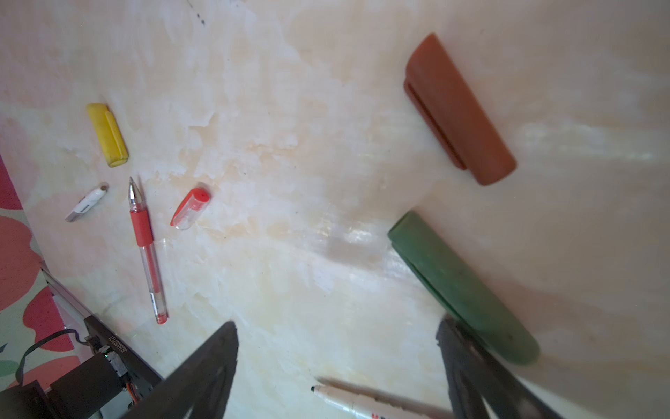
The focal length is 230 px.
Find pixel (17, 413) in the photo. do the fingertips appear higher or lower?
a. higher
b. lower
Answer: a
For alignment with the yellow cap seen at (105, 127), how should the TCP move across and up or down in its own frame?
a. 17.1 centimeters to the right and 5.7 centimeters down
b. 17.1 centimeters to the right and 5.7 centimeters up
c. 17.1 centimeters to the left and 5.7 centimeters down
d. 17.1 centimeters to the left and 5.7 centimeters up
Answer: d
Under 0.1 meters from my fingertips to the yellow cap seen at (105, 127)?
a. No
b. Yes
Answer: a
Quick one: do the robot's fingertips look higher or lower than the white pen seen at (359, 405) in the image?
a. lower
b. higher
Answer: b
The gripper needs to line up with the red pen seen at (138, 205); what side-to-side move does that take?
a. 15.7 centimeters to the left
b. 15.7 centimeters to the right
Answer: a
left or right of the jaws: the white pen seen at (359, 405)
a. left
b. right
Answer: b
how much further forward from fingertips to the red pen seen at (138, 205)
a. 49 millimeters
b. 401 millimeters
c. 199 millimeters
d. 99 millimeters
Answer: d
